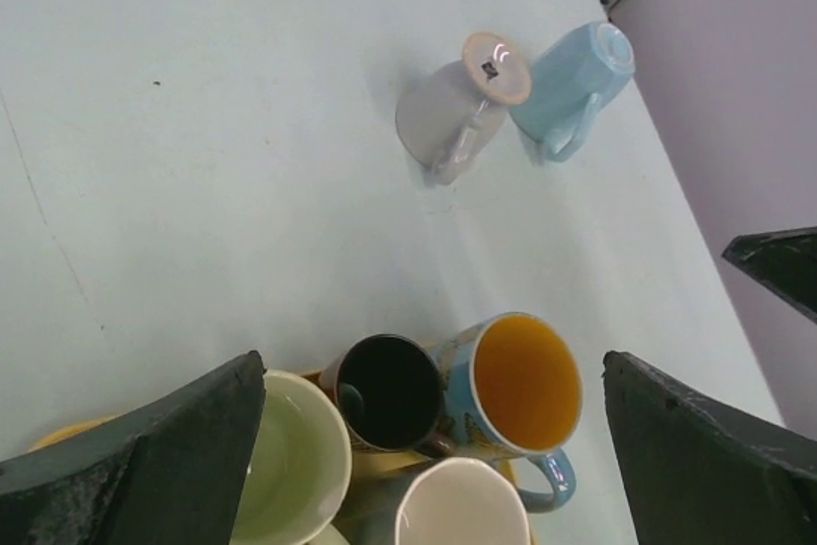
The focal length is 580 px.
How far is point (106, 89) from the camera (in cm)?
38.4
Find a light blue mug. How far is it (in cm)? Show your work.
Location: (580, 76)
Opposite edges: (537, 60), (601, 108)
Size in the image = √((601 - 537)² + (108 - 60)²) = 80 px
Real size ≈ 7.9 cm
Distance from the camera = focal length · real size / size in the image = 580 · 7.9 / 80 = 57.3 cm
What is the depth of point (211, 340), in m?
0.369
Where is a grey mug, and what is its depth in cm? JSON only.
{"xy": [449, 119], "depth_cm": 46.8}
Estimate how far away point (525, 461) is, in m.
0.467
